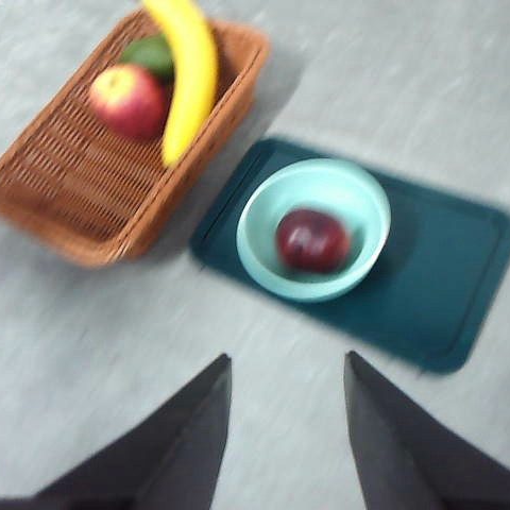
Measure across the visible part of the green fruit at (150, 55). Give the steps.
True span ≈ 4.2 cm
Edges: (145, 68), (161, 34)
Span in the image = √((161 - 145)² + (68 - 34)²) = 38 px
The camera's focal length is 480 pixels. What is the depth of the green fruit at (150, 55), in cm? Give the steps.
Distance from the camera = focal length · true span / span in the image = 480 · 4.2 / 38 = 53.1 cm
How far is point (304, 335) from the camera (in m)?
0.405
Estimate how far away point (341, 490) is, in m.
0.347
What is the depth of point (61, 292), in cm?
47.2
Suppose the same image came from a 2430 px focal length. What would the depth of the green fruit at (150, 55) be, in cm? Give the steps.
Distance from the camera = focal length · true span / span in the image = 2430 · 4.2 / 38 = 268.6 cm
